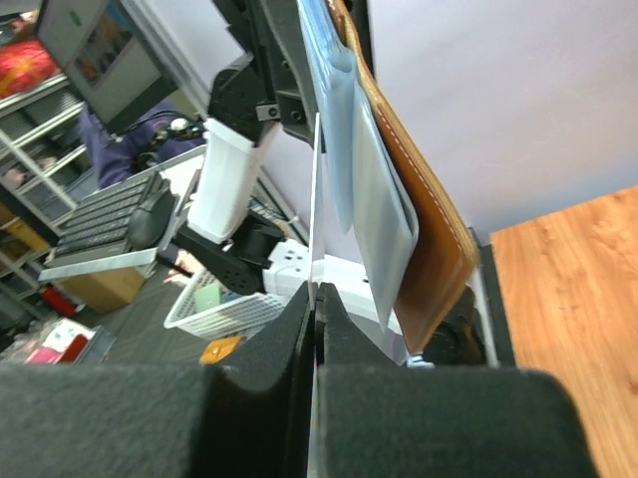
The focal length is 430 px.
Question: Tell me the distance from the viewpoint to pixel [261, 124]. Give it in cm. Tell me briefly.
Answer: Its depth is about 39.1cm.

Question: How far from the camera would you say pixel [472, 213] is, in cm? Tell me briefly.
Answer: Depth: 77.7cm.

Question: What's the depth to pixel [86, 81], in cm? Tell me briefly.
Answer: It's about 71.8cm away.

